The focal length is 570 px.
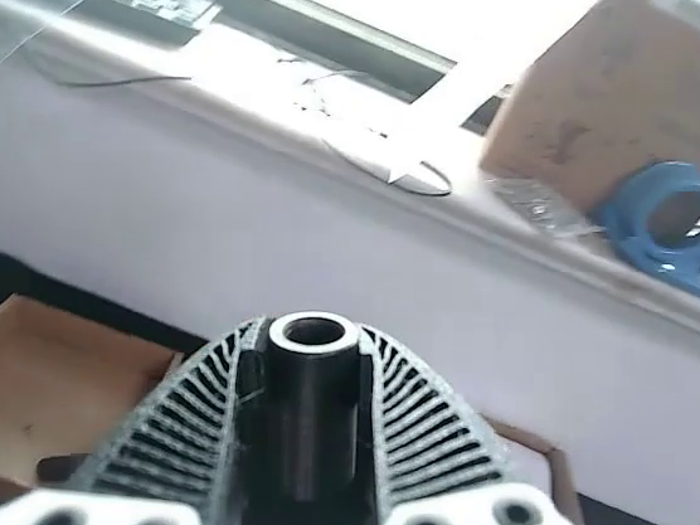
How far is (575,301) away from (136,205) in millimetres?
400

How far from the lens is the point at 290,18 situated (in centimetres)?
53.6

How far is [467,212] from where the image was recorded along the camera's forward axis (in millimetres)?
442

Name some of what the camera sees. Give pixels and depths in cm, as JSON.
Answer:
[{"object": "sleeve", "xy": [309, 433], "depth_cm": 11.9}]

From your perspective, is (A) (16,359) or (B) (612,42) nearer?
(B) (612,42)

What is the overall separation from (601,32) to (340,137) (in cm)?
20.6

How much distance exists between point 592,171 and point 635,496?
1.179 feet

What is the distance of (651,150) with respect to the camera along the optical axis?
0.455m

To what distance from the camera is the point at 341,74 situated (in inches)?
21.01

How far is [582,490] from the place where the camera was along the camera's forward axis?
60.7 cm

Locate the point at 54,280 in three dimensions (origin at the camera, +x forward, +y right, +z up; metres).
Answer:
(0.570, -0.296, -0.018)

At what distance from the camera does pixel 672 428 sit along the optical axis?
0.551m

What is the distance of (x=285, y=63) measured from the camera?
0.498 m

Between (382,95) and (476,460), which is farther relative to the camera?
(382,95)

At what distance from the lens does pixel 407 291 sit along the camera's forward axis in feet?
1.697

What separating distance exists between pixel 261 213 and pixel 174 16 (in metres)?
0.169

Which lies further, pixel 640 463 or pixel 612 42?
pixel 640 463

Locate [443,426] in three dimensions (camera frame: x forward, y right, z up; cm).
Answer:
(9.7, 1.6, -2.8)
